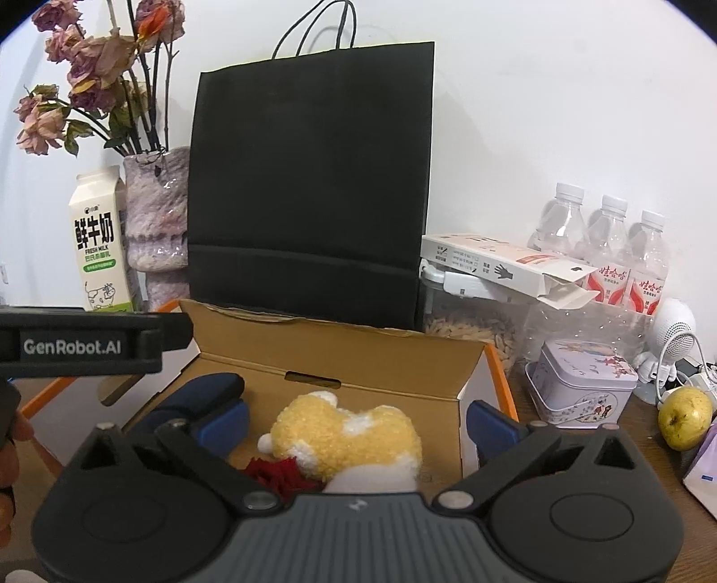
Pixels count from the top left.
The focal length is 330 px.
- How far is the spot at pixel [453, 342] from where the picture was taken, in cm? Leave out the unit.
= 28.5
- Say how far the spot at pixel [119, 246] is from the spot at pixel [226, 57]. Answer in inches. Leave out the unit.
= 11.8
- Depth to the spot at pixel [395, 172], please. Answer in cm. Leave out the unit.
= 24.6
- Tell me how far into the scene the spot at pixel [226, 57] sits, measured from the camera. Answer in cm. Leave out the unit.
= 32.5
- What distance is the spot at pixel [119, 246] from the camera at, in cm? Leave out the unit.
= 33.4
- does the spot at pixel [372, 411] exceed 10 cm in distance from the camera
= Yes
